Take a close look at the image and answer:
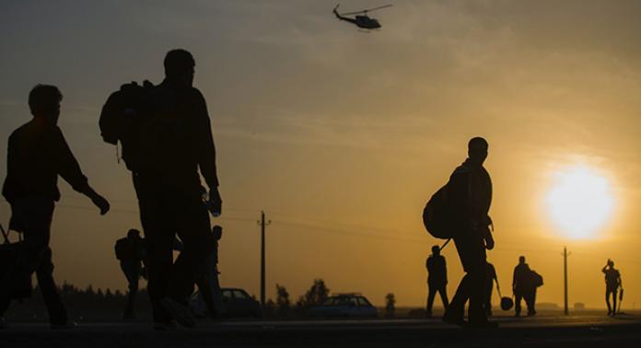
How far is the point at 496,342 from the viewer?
8820 millimetres

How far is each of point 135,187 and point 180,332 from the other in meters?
1.62

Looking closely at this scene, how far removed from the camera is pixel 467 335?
28.9 feet

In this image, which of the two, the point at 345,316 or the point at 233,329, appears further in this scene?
the point at 345,316

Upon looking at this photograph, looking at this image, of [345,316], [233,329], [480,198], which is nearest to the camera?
[233,329]

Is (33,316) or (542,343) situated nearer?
(542,343)

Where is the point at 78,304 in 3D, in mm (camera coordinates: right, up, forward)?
(-12570, -6776, 59000)

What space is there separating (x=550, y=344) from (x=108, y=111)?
152 inches

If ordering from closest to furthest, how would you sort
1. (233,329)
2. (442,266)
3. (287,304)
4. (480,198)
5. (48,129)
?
(233,329) < (48,129) < (480,198) < (442,266) < (287,304)

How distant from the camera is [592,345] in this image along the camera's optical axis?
898 centimetres

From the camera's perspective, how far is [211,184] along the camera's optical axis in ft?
27.3

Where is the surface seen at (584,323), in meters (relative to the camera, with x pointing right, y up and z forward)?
(3.07, -1.74, 13.20)

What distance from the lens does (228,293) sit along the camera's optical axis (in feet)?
131

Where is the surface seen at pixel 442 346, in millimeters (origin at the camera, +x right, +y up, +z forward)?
(884, -1251, 8219)

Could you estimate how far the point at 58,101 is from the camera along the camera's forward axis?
31.3 feet

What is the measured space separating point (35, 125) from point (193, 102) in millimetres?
1842

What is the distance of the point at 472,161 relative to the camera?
11.6 metres

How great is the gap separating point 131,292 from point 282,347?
16588mm

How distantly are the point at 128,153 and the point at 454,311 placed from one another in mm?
4742

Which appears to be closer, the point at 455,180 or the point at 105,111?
the point at 105,111

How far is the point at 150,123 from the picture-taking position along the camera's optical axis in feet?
26.6

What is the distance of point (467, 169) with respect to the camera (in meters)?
11.5

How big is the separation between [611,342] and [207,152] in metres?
3.81
